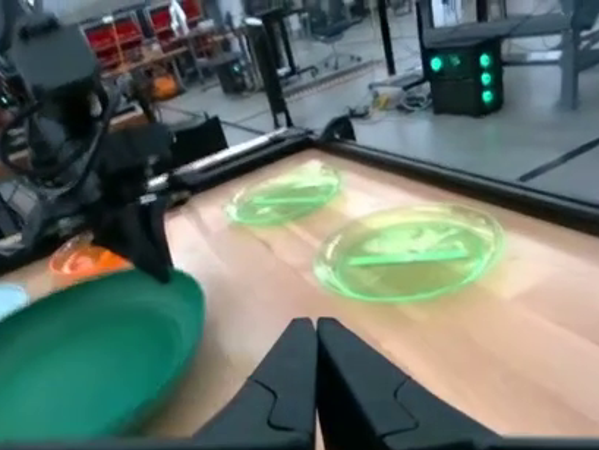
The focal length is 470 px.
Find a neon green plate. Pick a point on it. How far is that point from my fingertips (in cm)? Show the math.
Where the fingertips would meet: at (319, 345), depth ~ 10.9 cm
Neon green plate: at (412, 251), depth ~ 43.0 cm
Ahead = object depth - fingertip depth = 43.0 - 10.9 = 32.1 cm
Right of the fingertips ~ 11.5 cm
Down from the fingertips ~ -3.0 cm
Total distance = sqrt(ahead**2 + right**2 + down**2) = sqrt(32.1**2 + 11.5**2 + (-3.0)**2) = 34.2 cm
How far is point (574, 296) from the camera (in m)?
0.326
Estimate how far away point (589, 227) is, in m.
0.385
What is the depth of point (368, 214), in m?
0.515
